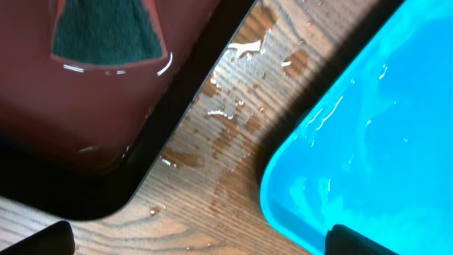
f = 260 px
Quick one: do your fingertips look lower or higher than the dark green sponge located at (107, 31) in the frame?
In the frame, the fingertips appear lower than the dark green sponge located at (107, 31).
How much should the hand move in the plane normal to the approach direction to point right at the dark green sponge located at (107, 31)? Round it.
Move the gripper 2 inches to the left and 3 inches up.
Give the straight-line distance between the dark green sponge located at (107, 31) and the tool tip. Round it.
Looks like 4 inches.
